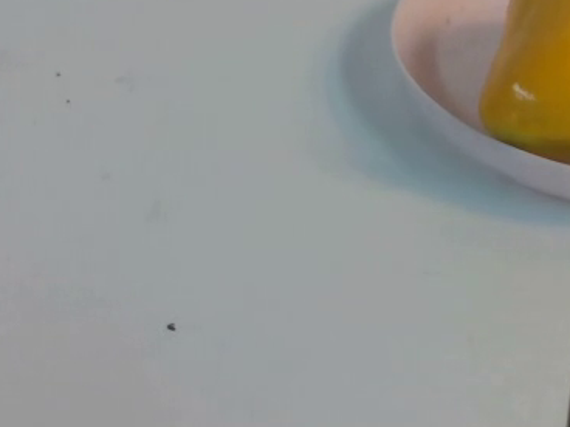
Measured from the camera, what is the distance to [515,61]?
1.045 ft

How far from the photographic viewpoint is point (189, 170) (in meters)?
0.348

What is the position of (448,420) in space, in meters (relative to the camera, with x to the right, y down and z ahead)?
(0.045, 0.057, 0.258)

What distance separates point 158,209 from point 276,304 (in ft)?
0.210

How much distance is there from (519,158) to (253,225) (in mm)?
93

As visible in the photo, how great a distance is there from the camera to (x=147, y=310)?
0.295 metres

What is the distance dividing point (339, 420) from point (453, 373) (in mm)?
37

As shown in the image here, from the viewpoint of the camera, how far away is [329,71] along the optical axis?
39.3cm

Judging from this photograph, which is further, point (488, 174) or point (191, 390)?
point (488, 174)

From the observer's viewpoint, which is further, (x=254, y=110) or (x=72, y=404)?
(x=254, y=110)

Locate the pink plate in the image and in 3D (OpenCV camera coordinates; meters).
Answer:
(448, 22), at (0.071, -0.083, 0.410)

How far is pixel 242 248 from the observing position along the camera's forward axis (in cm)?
31.4

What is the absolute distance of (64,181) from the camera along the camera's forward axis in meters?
0.347

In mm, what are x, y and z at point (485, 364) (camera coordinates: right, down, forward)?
(59, 44, 272)

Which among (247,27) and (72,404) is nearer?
(72,404)

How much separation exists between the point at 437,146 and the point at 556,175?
2.10 inches

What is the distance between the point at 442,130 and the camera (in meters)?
0.340

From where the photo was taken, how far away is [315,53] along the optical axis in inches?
15.90
